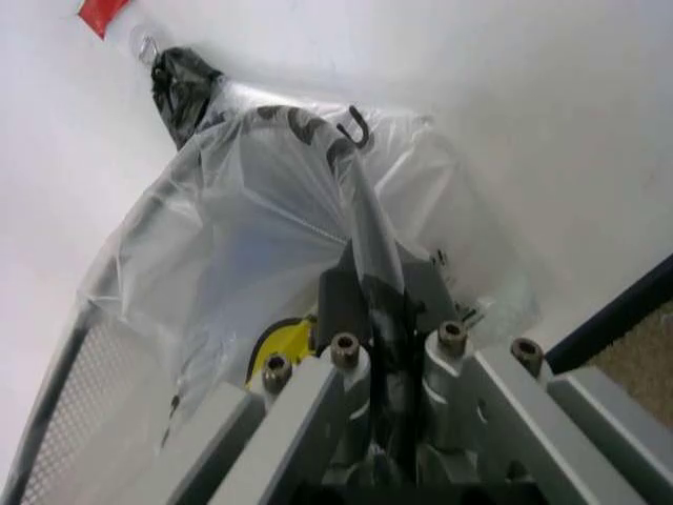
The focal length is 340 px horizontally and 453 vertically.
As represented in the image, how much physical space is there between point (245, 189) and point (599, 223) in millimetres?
463

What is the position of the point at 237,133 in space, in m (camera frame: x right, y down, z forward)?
(-0.045, -0.042, 0.156)

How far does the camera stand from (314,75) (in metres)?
0.351

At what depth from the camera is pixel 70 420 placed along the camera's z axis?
0.616 feet

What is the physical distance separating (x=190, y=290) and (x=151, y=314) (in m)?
0.026

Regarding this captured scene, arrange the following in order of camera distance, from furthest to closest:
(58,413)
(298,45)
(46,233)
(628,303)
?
(628,303), (46,233), (298,45), (58,413)

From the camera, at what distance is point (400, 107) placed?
36.6 centimetres

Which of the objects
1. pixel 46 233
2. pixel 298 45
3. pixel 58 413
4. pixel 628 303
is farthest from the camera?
pixel 628 303

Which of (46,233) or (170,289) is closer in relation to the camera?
(170,289)

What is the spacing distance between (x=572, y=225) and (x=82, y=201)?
1.976 ft

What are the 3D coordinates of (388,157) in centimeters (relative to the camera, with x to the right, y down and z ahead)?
(5.4, -7.2, 33.5)

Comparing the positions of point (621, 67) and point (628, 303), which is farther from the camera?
point (628, 303)

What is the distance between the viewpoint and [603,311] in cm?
48.3

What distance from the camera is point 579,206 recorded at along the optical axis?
16.45 inches

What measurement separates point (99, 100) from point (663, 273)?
717 millimetres

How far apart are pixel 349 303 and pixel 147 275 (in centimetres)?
14.3

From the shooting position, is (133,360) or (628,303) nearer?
(133,360)

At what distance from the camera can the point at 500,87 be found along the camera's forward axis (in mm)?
361

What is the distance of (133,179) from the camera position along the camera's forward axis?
390 millimetres

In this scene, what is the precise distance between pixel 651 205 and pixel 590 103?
14.8 cm

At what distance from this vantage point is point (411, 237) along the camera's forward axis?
0.357 metres

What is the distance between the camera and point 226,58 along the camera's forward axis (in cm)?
34.2

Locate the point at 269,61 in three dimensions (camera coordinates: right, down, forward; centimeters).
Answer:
(-6.5, -14.8, 34.4)
